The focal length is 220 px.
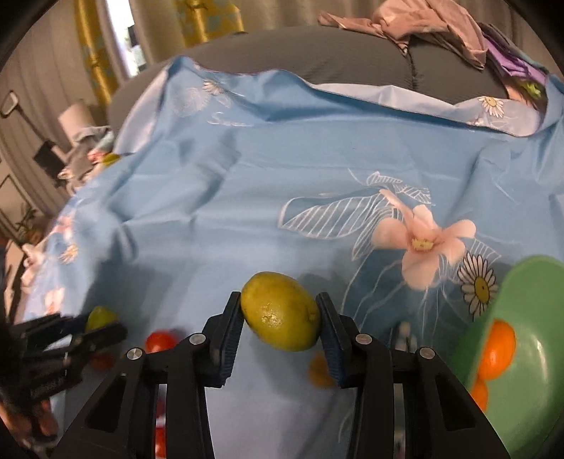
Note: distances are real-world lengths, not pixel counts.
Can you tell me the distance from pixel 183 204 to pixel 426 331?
244 mm

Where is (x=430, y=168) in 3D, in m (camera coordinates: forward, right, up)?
(0.230, 0.193, 0.083)

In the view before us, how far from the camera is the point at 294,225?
0.594 feet

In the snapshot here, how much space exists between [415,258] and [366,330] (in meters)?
0.061

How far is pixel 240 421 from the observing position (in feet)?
0.345

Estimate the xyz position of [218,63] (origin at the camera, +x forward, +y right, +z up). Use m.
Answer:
(0.327, -0.122, 0.327)

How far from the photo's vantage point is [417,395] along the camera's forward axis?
1.83 inches

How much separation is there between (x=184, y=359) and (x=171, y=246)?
6.63 inches

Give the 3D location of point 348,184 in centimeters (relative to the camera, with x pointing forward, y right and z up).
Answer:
(23.0, 7.2, 4.9)

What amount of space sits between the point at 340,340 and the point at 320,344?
7.4 centimetres

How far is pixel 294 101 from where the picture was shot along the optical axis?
34.9 centimetres

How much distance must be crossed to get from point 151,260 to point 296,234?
0.158 meters

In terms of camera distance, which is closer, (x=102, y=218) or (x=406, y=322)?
(x=406, y=322)

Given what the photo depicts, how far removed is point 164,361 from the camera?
0.062 metres

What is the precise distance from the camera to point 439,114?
284 mm

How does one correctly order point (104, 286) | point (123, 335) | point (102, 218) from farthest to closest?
1. point (102, 218)
2. point (104, 286)
3. point (123, 335)

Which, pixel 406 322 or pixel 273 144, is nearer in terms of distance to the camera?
pixel 406 322

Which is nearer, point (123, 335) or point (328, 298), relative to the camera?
point (328, 298)

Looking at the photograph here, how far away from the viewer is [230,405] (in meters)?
0.114

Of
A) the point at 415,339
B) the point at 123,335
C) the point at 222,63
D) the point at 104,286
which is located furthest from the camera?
the point at 222,63

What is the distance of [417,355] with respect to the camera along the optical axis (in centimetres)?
6.1

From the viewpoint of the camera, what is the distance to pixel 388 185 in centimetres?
21.5

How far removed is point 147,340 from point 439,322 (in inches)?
8.97
